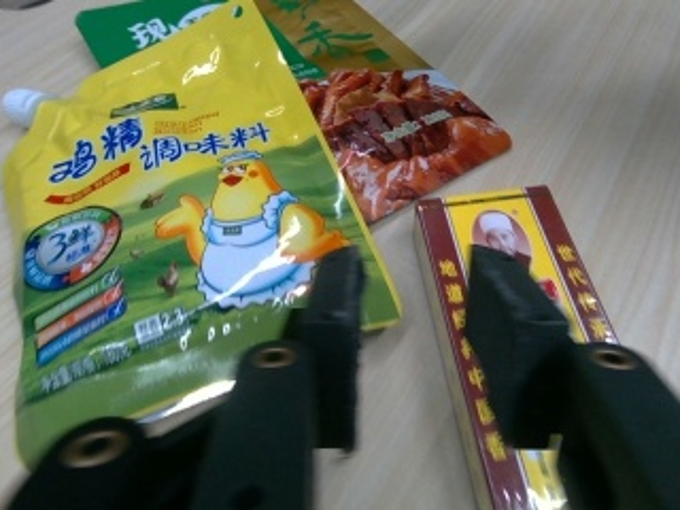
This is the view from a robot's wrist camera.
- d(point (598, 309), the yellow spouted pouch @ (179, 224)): 16.3 centimetres.
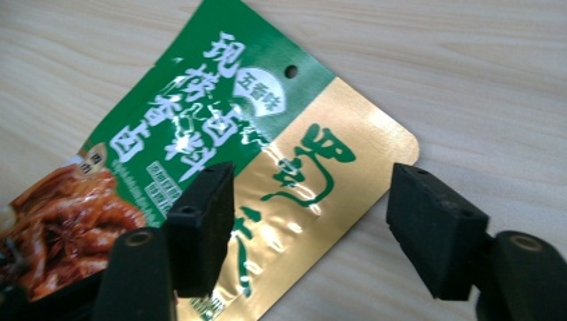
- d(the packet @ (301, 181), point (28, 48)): 26.8 centimetres.
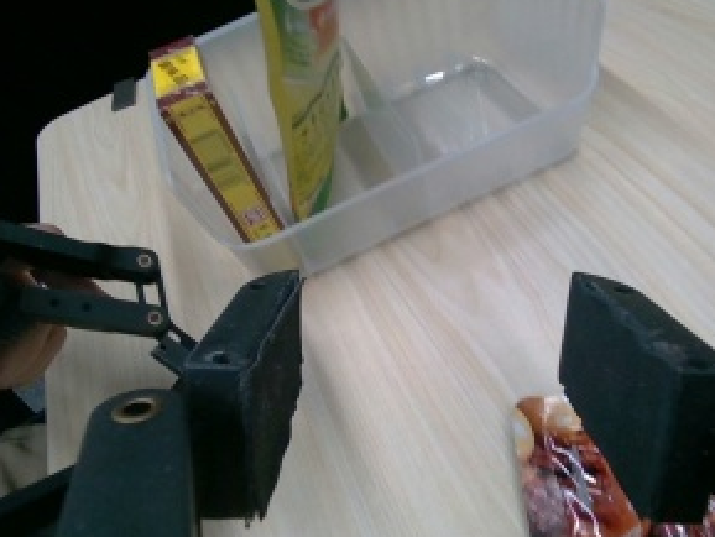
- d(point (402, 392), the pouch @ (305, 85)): 15.2 centimetres.
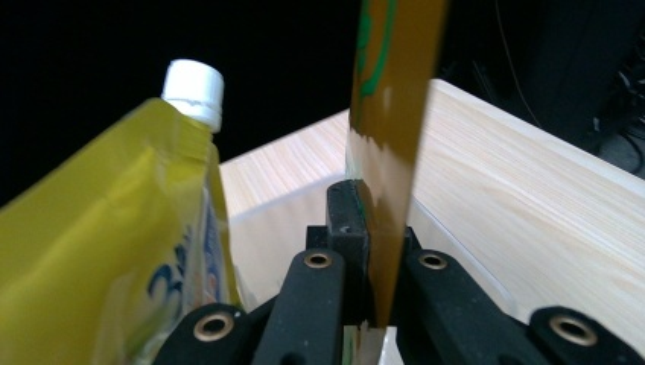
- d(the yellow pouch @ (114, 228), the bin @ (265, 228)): 14.6 centimetres.
